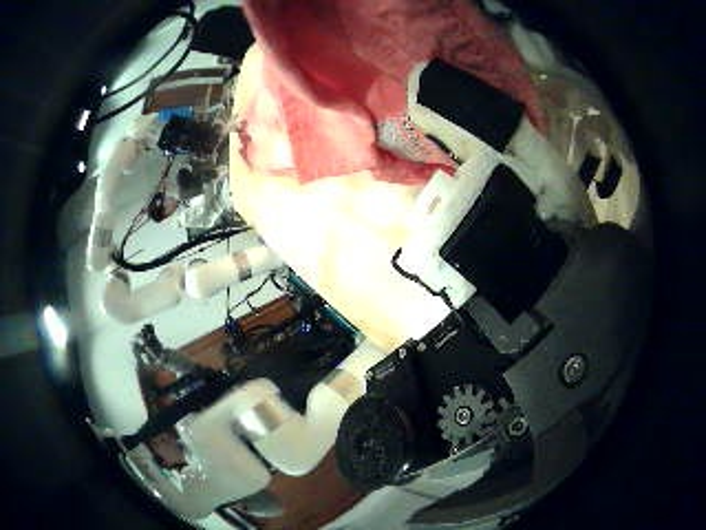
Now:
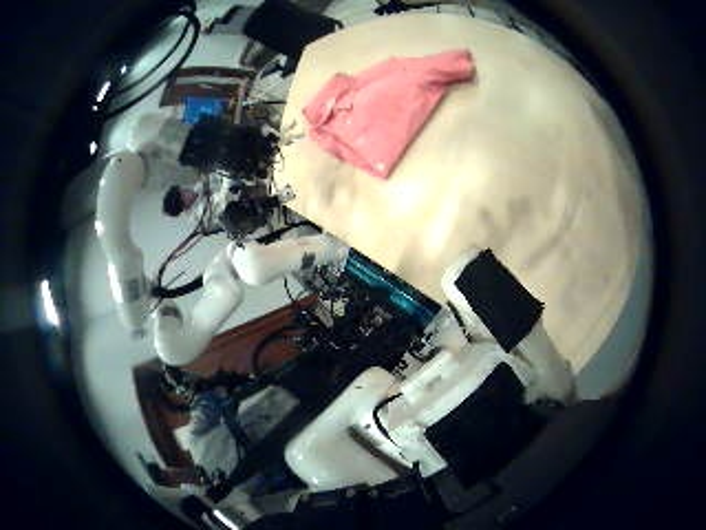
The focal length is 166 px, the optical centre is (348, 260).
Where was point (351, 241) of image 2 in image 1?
[279, 253]
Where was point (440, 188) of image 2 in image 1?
[328, 200]
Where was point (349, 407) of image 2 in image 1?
[234, 406]
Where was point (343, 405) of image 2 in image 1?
[231, 403]
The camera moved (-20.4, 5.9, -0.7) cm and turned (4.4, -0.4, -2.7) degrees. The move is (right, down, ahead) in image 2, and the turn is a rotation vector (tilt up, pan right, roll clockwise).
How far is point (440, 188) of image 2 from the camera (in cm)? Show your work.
In image 1: (328, 200)
Lens distortion: too large to triangulate
Estimated depth ≈ 28.2 cm
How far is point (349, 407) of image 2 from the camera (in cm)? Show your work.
In image 1: (234, 406)
Lens distortion: too large to triangulate
Estimated depth ≈ 17.2 cm
